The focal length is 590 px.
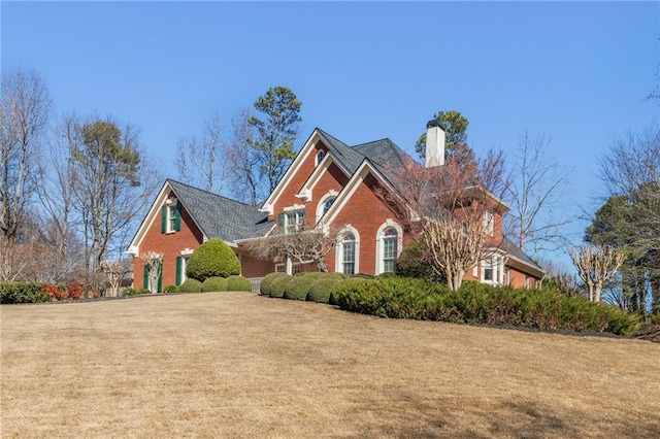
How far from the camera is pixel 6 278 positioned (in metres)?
27.3

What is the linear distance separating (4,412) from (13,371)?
209 centimetres

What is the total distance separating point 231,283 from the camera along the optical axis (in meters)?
24.6

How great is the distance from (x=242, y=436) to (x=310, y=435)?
728mm

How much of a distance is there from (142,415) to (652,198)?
2056 cm

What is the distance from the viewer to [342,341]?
12.0 meters

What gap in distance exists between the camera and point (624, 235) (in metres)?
25.5

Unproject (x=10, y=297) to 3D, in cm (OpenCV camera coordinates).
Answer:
(-1115, 272, 2047)

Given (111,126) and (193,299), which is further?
(111,126)

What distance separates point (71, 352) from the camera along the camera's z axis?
10.1 m

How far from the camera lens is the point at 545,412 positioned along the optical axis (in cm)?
747

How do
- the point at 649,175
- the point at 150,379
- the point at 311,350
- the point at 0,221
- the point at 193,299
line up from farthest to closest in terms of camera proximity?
the point at 0,221, the point at 649,175, the point at 193,299, the point at 311,350, the point at 150,379

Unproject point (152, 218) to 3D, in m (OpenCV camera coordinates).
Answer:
(-9.64, -0.03, 31.75)

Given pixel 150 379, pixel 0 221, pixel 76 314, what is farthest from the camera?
pixel 0 221

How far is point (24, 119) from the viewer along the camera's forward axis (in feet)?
111

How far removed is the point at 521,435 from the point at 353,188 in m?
18.0

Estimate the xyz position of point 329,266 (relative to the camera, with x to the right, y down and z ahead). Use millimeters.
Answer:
(-22, 1964, 24516)

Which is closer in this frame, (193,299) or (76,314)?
(76,314)

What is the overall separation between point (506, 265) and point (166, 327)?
19592 millimetres

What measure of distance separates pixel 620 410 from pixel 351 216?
16.8 metres

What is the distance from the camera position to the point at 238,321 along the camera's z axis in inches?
575

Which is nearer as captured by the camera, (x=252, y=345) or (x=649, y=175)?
(x=252, y=345)

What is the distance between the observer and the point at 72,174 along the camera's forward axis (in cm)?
3788
